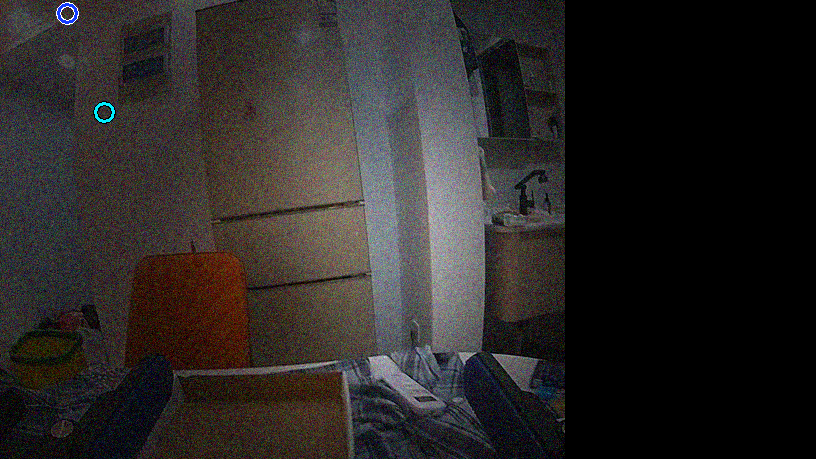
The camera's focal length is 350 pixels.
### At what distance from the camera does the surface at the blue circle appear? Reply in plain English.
The surface at the blue circle lies at roughly 1639 millimeters from the camera.

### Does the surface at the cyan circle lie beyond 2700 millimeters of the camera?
no

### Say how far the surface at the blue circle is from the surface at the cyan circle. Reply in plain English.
The straight-line distance between the surface at the blue circle and the surface at the cyan circle is 896 millimeters.

